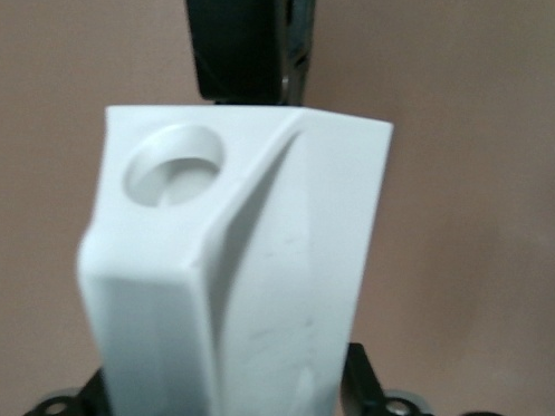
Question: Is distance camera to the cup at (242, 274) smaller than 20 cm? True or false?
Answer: True

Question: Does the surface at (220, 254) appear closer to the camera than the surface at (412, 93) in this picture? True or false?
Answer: True

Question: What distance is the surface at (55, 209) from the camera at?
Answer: About 47.5 cm

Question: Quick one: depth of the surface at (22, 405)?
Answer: About 48.1 cm

